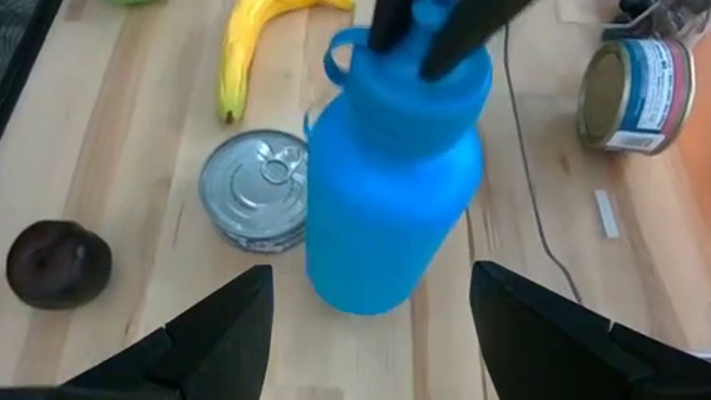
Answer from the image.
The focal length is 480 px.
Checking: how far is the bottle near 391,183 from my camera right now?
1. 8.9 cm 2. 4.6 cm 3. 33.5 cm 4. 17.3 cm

4.

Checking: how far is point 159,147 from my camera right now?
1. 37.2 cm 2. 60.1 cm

1.

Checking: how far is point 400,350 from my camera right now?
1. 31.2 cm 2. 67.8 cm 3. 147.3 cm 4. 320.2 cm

1.

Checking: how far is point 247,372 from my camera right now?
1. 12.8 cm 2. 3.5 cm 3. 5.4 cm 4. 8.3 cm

4.

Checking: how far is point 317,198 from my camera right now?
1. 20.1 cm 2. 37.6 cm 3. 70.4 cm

1.

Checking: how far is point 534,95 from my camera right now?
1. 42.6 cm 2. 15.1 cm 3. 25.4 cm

1.

